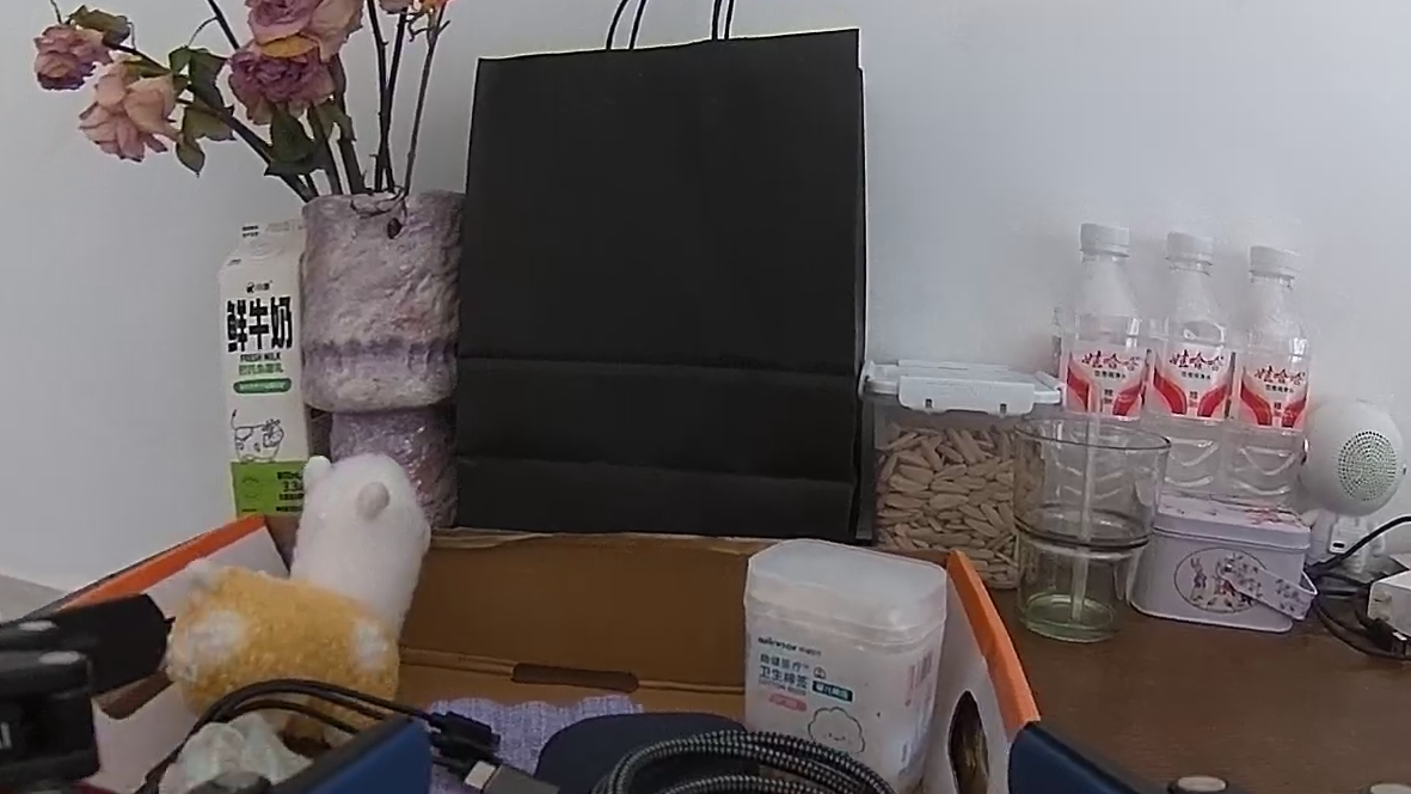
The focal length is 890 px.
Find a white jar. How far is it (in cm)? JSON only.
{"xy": [842, 625], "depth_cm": 28.2}
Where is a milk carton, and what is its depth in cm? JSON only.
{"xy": [258, 280], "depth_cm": 58.3}
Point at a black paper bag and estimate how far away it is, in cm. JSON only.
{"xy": [663, 221], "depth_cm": 50.0}
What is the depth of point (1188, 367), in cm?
50.7
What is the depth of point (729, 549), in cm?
36.8
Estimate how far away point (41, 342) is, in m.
0.769
